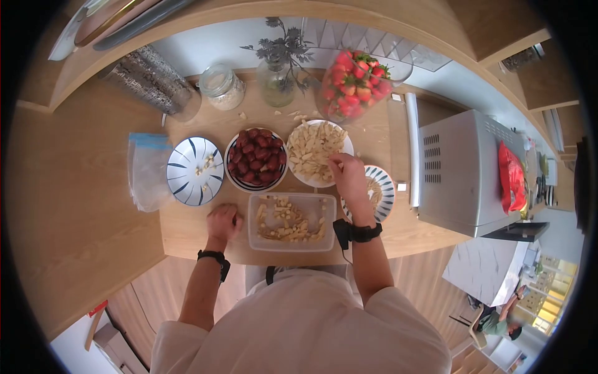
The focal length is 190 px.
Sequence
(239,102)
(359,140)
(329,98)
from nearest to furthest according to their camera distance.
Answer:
(329,98) < (239,102) < (359,140)

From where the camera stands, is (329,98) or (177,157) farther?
(177,157)

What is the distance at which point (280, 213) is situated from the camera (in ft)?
1.757

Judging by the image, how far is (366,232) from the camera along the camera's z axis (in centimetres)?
37.9

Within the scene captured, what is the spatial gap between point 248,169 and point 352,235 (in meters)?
0.306

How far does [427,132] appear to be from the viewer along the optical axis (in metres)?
0.493

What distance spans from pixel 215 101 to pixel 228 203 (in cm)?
29.2

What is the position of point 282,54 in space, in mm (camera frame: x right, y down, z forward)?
(-29, -245, 294)

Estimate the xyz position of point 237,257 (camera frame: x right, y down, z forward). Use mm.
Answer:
(-191, 223, 557)

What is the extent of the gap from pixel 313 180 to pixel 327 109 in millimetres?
206

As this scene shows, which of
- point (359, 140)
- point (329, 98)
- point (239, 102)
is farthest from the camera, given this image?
point (359, 140)

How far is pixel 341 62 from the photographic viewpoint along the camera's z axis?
0.312 meters

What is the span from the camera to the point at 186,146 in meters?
0.496

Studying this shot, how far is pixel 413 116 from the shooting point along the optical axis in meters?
0.541

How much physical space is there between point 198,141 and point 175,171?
0.118 metres

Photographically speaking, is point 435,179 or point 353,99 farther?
point 435,179

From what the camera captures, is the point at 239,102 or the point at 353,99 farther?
the point at 239,102

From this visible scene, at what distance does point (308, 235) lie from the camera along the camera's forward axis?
548mm

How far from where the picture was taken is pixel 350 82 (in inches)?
12.78

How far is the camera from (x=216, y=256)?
17.18 inches

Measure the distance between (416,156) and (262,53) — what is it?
547 millimetres

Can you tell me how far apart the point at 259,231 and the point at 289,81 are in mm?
416

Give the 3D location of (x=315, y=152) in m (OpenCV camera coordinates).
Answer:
(0.047, -0.093, 0.517)
